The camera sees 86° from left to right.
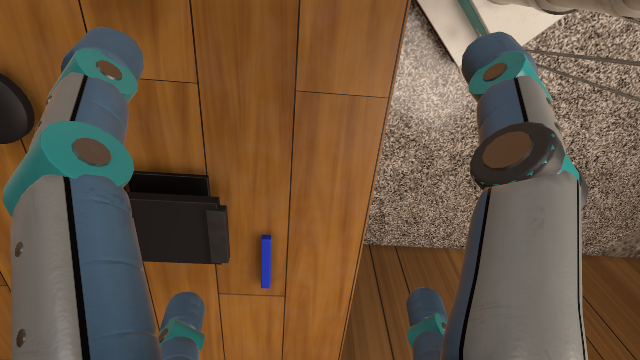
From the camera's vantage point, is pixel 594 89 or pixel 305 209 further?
pixel 594 89

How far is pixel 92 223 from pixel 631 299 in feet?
7.428

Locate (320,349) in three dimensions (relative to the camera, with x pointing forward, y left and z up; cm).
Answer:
(83.8, -0.1, -41.0)

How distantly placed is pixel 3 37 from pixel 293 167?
429 mm

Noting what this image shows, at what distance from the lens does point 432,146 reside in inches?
60.27

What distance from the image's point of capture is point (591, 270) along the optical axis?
179.3 cm

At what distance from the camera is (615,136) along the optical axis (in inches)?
60.11

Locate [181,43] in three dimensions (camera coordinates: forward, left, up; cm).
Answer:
(47.1, 18.8, 18.6)

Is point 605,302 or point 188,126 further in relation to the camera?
point 605,302

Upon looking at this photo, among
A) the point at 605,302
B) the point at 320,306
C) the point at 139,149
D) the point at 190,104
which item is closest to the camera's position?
the point at 190,104

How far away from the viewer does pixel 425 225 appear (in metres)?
1.762

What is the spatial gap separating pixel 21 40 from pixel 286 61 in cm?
35.4

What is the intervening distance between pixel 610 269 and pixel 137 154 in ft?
7.426

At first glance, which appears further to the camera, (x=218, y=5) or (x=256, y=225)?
(x=256, y=225)

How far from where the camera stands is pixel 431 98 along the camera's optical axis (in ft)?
4.650

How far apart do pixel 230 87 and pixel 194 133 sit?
97mm

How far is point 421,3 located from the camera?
44.01 inches

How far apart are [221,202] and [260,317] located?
0.315 m

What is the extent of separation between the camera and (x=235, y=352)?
836 millimetres

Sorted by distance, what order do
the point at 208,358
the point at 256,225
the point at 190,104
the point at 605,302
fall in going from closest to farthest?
the point at 190,104, the point at 256,225, the point at 208,358, the point at 605,302

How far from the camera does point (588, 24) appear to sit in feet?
4.215

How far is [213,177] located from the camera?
581 mm

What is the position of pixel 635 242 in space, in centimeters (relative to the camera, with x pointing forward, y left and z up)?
(185.7, -169.2, -33.5)
